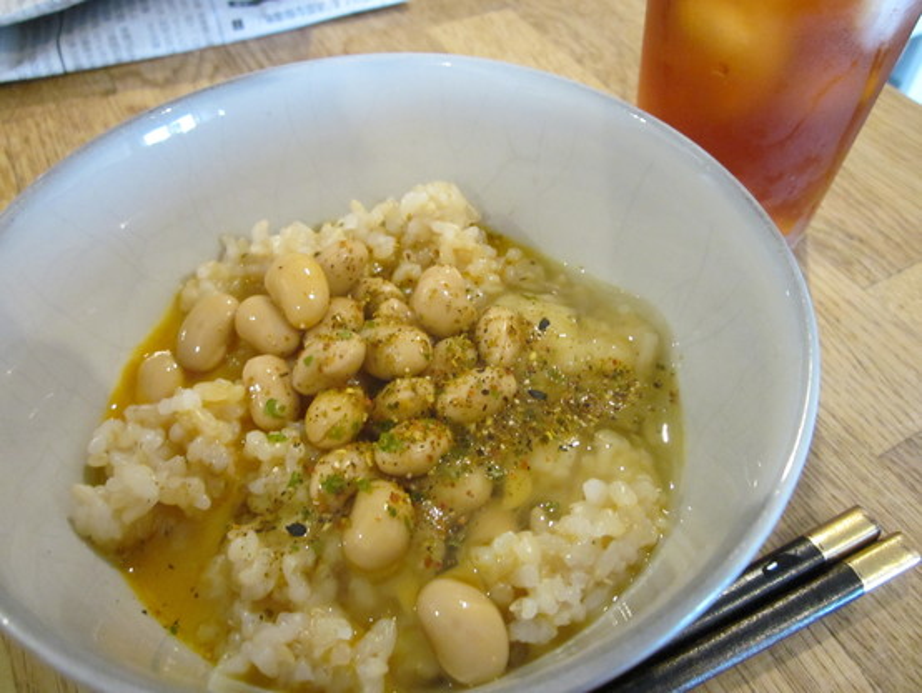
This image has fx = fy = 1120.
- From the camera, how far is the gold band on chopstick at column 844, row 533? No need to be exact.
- About 201 mm.
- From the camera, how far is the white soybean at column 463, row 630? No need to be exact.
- About 185 mm.
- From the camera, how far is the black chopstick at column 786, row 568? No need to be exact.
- About 195 mm.
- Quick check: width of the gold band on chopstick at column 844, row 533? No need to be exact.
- About 7 mm.
